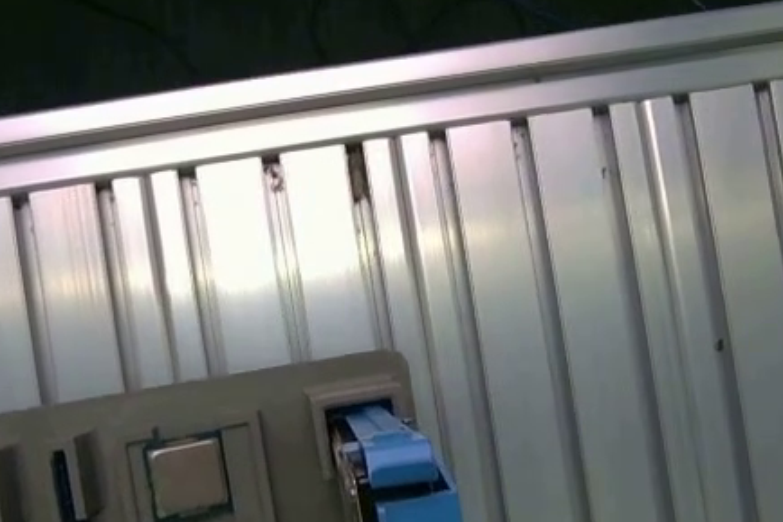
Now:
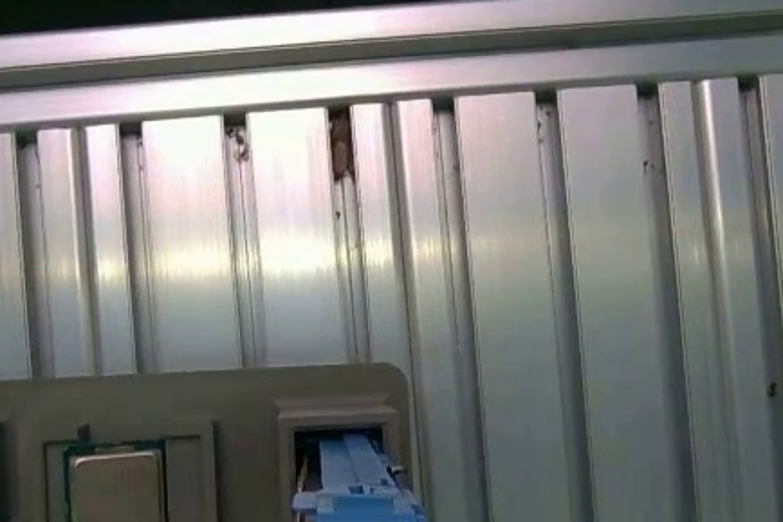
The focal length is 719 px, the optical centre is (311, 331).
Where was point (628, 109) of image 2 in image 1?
[586, 127]
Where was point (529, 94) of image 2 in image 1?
[505, 123]
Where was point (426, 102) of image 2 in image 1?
[423, 134]
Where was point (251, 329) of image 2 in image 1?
[296, 332]
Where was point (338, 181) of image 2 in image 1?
[356, 203]
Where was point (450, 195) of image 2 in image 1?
[447, 209]
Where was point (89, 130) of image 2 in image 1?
[153, 177]
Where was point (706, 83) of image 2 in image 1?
[647, 103]
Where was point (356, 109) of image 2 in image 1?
[367, 143]
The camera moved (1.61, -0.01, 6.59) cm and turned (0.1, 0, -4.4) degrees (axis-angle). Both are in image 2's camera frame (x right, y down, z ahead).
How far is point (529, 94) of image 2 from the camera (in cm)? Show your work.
Same point in image 1: (505, 123)
Lens distortion: small
Without the rotation = (505, 123) rotated by (-0.1, 0, 4.4) degrees = (520, 140)
Disparity in y = 140 − 94 = 46 px
Pixels from centre = 140 − 331 = -191 px
Depth = (focal length × move down − pixels from centre × move ahead) ÷ disparity = (719 × (-0.01) − (-191) × 6.59) ÷ 46 = (-7.19 − (-1258.69)) ÷ 46 = 1251.5 ÷ 46 = 27.2 cm
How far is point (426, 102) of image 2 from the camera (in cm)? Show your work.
Same point in image 1: (423, 134)
Lens distortion: small
Without the rotation = (423, 134) rotated by (-0.1, 0, 4.4) degrees = (438, 145)
Disparity in y = 145 − 102 = 43 px
Pixels from centre = 145 − 331 = -186 px
Depth = (focal length × move down − pixels from centre × move ahead) ÷ disparity = (719 × (-0.01) − (-186) × 6.59) ÷ 43 = (-7.19 − (-1225.74)) ÷ 43 = 1218.55 ÷ 43 = 28.3 cm
